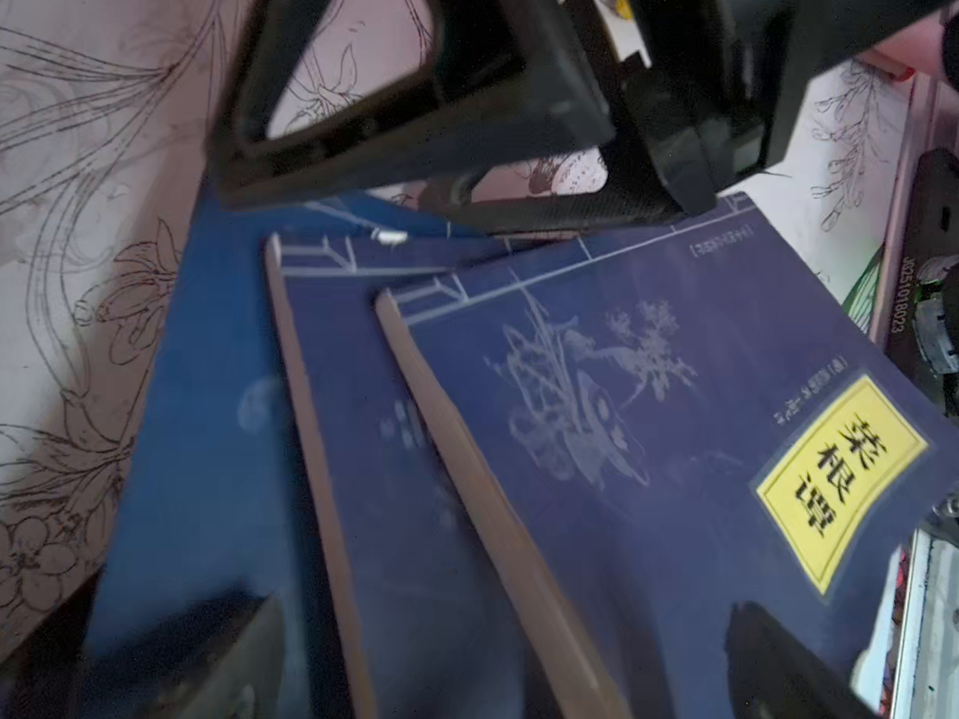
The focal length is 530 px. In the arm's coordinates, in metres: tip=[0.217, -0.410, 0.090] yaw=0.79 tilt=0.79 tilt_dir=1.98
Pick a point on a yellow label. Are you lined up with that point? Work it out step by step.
Yellow label: at (857, 445)
Spot straight below the gripper: (409, 569)
Error right in the picture ≈ 0.131 m
Error up in the picture ≈ 0.034 m
Picture right, in the arm's axes = (cos(yaw), sin(yaw)) = (cos(0.79), sin(0.79)) = (0.704, 0.710)
Picture up, in the arm's axes = (-sin(yaw), cos(yaw)) = (-0.710, 0.704)
Move = error right × picture right + error up × picture up = 0.131 × (0.704, 0.710) + 0.034 × (-0.710, 0.704) = (0.068, 0.117) m
Target = tip + move = (0.217, -0.410) + (0.068, 0.117) = (0.285, -0.293) m
Length of the move = √(0.068² + 0.117²) = 0.135 m
Lined up (within 0.02 m)? 0.135 ≥ 0.02, so no
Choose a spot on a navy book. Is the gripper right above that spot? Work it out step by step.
Navy book: at (691, 448)
Spot straight below the gripper: (409, 569)
Error right in the picture ≈ 0.064 m
Error up in the picture ≈ 0.032 m
Picture right, in the arm's axes = (cos(yaw), sin(yaw)) = (cos(0.79), sin(0.79)) = (0.704, 0.710)
Picture up, in the arm's axes = (-sin(yaw), cos(yaw)) = (-0.710, 0.704)
Move = error right × picture right + error up × picture up = 0.064 × (0.704, 0.710) + 0.032 × (-0.710, 0.704) = (0.022, 0.068) m
Target = tip + move = (0.217, -0.410) + (0.022, 0.068) = (0.239, -0.342) m
Length of the move = √(0.022² + 0.068²) = 0.071 m
Lined up (within 0.02 m)? 0.071 ≥ 0.02, so no
